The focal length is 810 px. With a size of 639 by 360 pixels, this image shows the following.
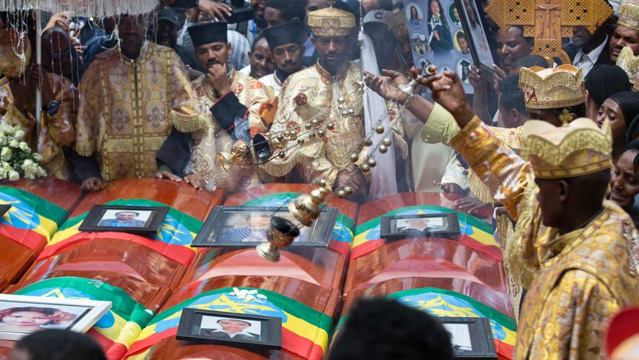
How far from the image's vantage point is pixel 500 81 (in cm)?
527

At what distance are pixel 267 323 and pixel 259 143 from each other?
106 cm

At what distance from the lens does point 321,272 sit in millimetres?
4852

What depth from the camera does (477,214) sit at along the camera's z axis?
5438mm

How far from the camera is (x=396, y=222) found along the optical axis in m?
5.28

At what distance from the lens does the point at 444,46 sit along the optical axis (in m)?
5.82

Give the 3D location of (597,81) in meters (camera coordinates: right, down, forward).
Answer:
(1.64, -0.58, 4.81)

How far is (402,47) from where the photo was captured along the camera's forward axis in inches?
232

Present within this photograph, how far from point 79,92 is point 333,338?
307 centimetres

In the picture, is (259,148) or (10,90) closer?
(259,148)

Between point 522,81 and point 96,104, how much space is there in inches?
139

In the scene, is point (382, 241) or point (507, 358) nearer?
point (507, 358)

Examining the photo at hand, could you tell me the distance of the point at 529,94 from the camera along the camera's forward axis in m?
3.77

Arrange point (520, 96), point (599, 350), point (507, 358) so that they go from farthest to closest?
point (520, 96) → point (507, 358) → point (599, 350)

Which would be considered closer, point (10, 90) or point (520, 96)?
point (520, 96)

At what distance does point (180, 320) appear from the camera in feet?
12.9

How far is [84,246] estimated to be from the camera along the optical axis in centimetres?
512

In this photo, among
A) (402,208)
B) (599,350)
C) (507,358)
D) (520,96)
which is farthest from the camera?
(402,208)

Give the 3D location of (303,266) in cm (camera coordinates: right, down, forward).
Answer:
(-9, 51, 483)

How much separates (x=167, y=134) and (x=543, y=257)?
4270 millimetres

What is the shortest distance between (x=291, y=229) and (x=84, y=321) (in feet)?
6.25

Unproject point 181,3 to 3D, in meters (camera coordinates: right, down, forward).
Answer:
(-1.10, -1.40, 6.47)

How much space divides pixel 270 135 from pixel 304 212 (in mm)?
2245
